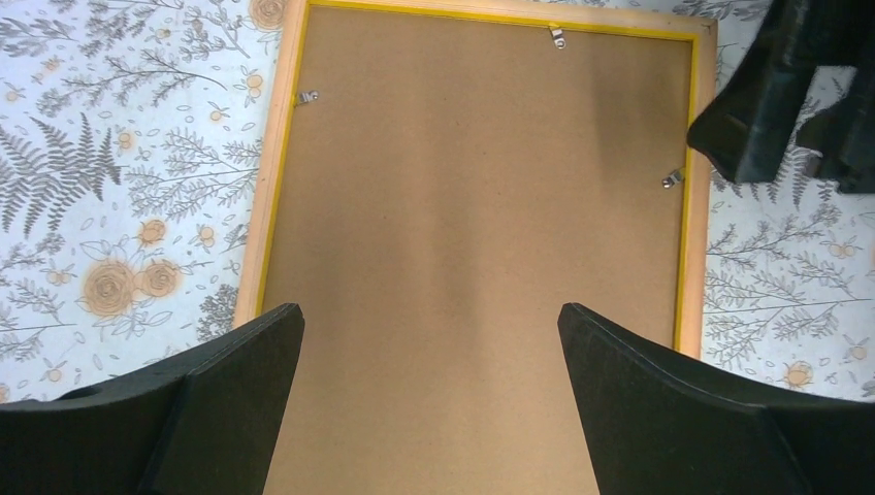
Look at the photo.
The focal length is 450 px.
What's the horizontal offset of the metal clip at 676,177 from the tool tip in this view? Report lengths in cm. right by 18.5
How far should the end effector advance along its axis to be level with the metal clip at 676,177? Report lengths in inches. 7.1
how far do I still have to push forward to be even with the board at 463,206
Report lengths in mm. 167
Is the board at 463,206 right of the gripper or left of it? right
